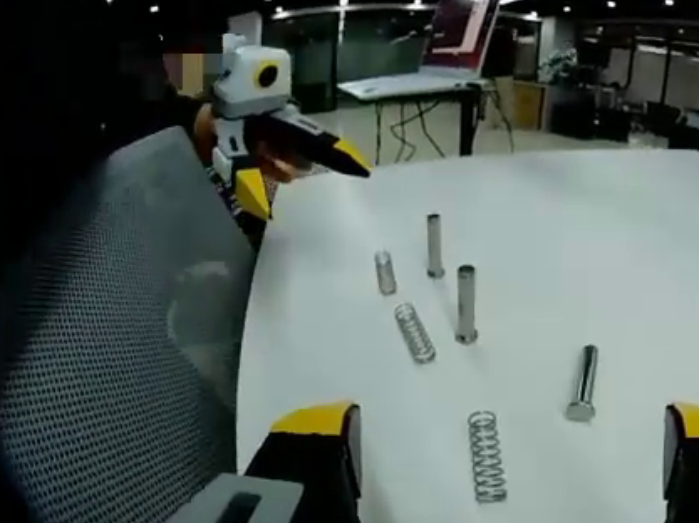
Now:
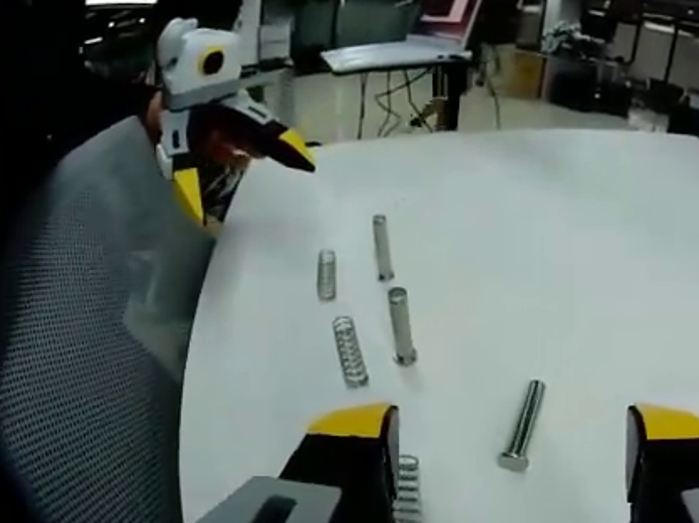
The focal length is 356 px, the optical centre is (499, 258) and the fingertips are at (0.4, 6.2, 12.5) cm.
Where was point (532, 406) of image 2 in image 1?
[589, 366]
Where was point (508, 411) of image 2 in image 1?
[568, 372]
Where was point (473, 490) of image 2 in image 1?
[542, 442]
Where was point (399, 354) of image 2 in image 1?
[461, 334]
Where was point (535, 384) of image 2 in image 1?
[590, 349]
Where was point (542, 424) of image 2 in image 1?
[599, 383]
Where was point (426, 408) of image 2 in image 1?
[493, 375]
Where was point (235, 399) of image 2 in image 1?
[299, 385]
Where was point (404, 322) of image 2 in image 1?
[470, 301]
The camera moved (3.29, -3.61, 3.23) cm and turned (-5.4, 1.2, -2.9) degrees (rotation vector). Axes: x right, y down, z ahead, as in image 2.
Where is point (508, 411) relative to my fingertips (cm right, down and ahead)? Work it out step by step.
Same point in image 1: (568, 372)
Lens distortion: too large to triangulate
Depth by eye ~ 20.3 cm
Right of the camera ~ 0.5 cm
Down from the camera ~ 9.3 cm
From the fingertips = (right, down, depth) - fingertips = (0.5, 9.3, 20.3) - (0.4, 6.2, 12.5) = (0.1, 3.1, 7.8) cm
Between the fingers? no
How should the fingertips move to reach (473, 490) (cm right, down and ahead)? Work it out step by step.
Same point in image 1: (542, 442)
Lens distortion: too large to triangulate
Depth by eye ~ 15.9 cm
Right of the camera ~ -1.4 cm
Down from the camera ~ 12.3 cm
From the fingertips = (right, down, depth) - fingertips = (-1.4, 12.3, 15.9) - (0.4, 6.2, 12.5) = (-1.8, 6.1, 3.4) cm
Between the fingers? no
